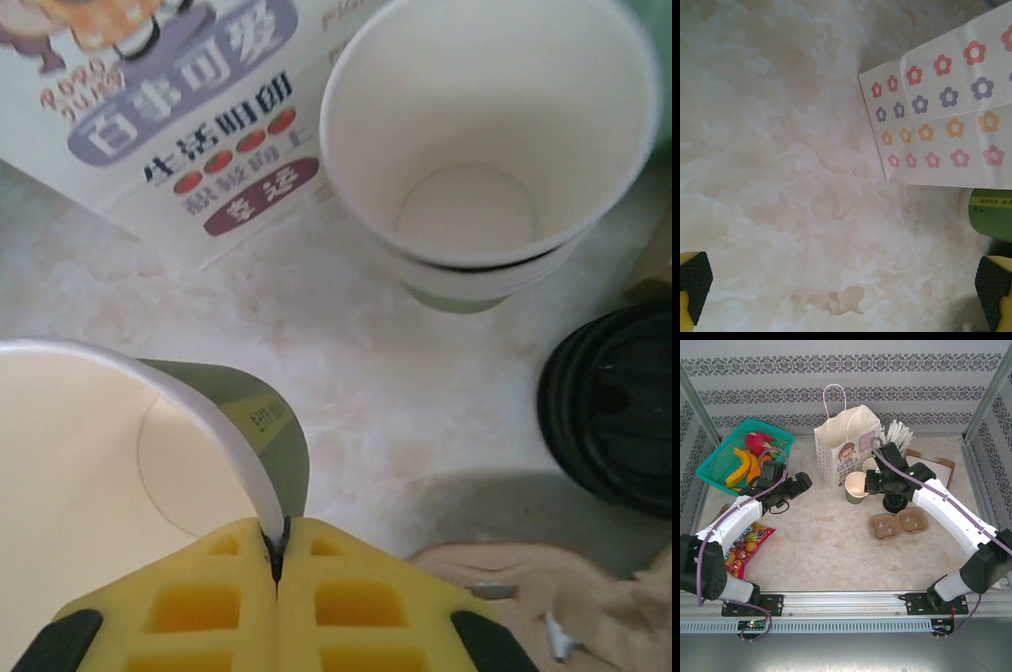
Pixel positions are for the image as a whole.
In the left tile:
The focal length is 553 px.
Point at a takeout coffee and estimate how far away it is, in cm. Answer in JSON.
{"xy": [637, 421], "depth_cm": 23.7}
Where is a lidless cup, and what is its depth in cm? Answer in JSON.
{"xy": [38, 491], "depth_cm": 14.2}
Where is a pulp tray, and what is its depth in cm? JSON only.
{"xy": [612, 602], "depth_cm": 22.9}
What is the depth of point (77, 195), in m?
0.220
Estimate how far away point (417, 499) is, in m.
0.290
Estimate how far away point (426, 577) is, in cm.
7.1
